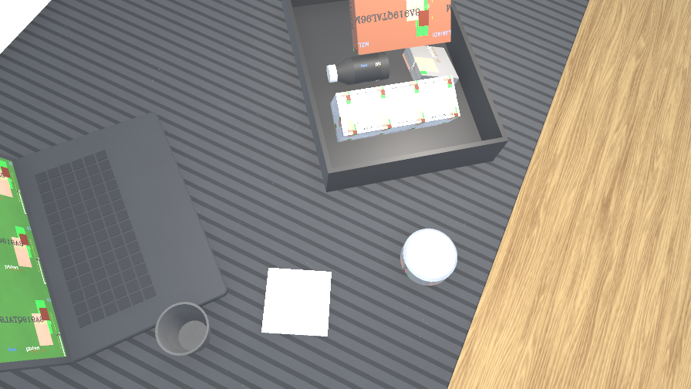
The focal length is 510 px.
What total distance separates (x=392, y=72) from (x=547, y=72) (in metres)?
0.303

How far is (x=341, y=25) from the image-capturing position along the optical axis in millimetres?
981

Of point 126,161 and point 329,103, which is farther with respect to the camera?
point 329,103

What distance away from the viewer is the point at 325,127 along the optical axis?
0.892 meters

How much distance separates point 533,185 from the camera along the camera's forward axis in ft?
5.927

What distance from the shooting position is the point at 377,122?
0.821 metres

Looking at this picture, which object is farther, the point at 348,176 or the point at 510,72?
the point at 510,72

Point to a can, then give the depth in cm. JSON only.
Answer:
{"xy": [428, 257], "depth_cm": 78.2}

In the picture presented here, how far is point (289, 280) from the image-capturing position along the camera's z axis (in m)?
0.784

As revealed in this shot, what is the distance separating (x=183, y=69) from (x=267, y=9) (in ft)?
0.673

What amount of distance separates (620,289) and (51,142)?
1.678m

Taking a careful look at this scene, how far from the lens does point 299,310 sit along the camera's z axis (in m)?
0.768

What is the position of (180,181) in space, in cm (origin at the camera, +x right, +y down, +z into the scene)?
(-26.8, -2.1, 82.4)

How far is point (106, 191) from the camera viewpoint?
80.7 cm

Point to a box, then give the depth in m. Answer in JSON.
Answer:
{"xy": [429, 62], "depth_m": 0.899}

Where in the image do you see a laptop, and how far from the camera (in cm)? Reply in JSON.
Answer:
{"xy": [96, 245], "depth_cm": 77.4}

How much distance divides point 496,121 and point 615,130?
1333 mm

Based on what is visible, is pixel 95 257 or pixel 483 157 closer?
pixel 95 257

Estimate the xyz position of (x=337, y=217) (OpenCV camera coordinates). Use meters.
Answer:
(-0.013, 0.037, 0.833)

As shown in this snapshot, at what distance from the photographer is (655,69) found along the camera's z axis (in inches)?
80.71
